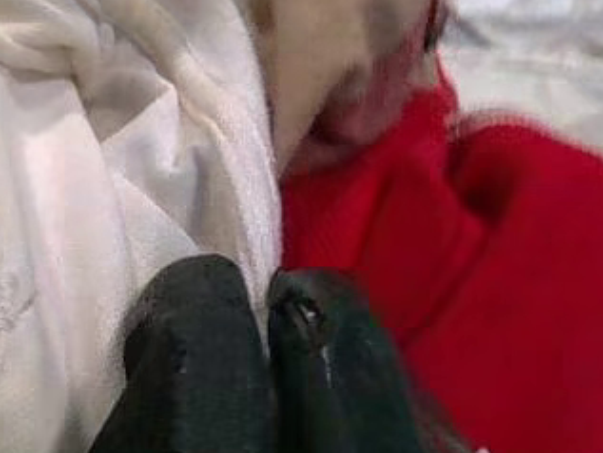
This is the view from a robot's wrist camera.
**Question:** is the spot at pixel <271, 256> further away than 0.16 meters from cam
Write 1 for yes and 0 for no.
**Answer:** 0

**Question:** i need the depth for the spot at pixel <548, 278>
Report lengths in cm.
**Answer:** 11.9 centimeters

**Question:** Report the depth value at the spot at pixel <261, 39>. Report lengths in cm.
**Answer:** 14.2 centimeters

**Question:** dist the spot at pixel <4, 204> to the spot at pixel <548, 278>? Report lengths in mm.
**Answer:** 78 millimeters

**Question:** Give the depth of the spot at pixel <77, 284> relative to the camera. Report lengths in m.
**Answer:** 0.095 meters

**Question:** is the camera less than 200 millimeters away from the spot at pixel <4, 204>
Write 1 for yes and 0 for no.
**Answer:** 1

